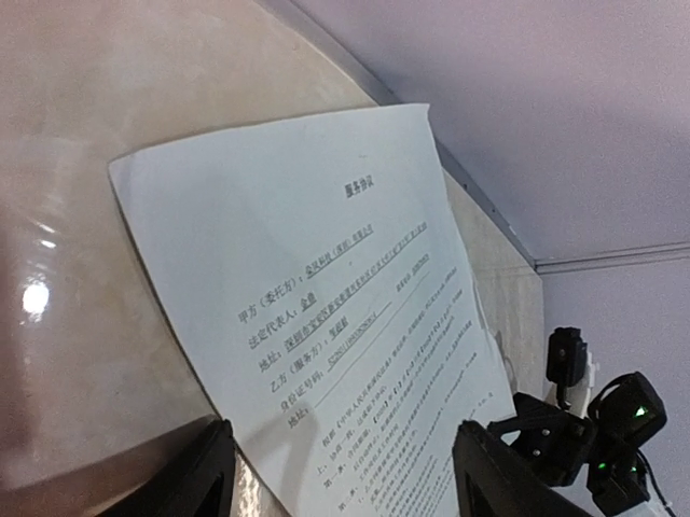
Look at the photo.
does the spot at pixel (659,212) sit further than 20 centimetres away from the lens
Yes
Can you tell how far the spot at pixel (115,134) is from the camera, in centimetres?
The spot at pixel (115,134) sits about 7.7 centimetres away.
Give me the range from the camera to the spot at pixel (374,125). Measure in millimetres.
About 182 millimetres.
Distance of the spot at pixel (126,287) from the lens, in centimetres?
Around 7.8 centimetres.
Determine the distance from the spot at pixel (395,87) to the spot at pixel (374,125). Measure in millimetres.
~60 millimetres
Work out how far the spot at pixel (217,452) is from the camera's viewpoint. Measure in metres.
0.080 metres.
